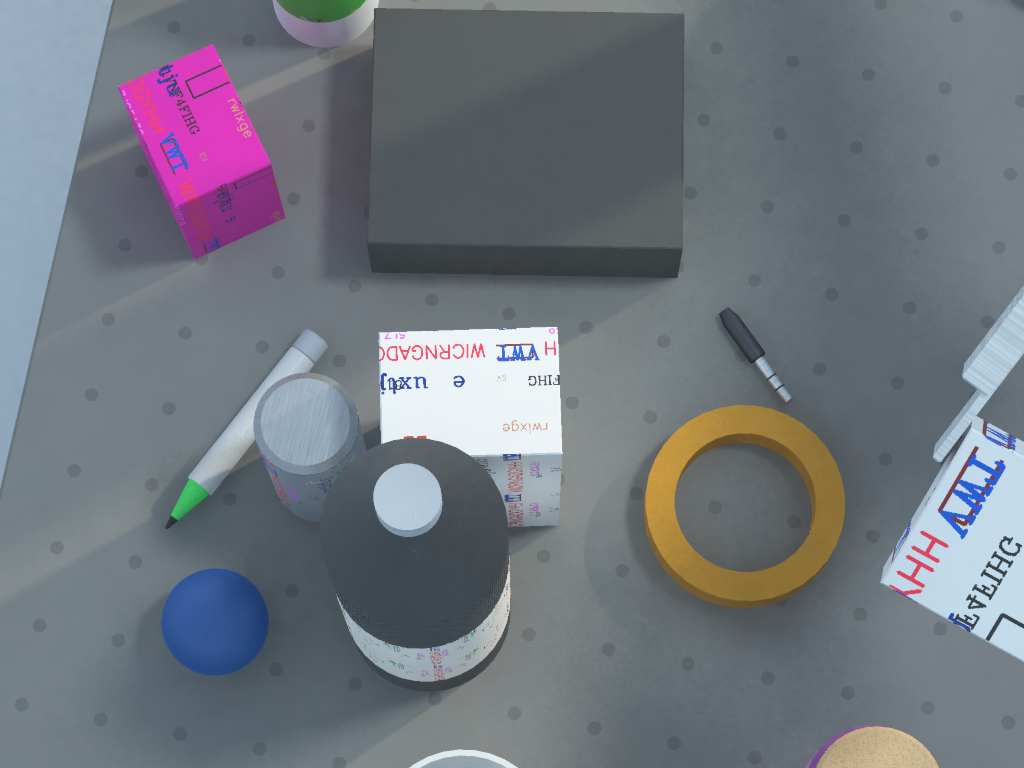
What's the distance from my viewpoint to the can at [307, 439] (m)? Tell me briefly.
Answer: The can at [307, 439] is at a depth of 1.52 m.
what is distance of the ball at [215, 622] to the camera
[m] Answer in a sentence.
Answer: Measured from the camera, the ball at [215, 622] is 1.57 m away.
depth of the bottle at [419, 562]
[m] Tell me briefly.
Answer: The bottle at [419, 562] is at a depth of 1.36 m.
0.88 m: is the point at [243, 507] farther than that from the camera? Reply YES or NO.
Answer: YES.
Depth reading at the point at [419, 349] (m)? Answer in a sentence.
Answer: From the look of it, the point at [419, 349] is 1.47 m from the camera.
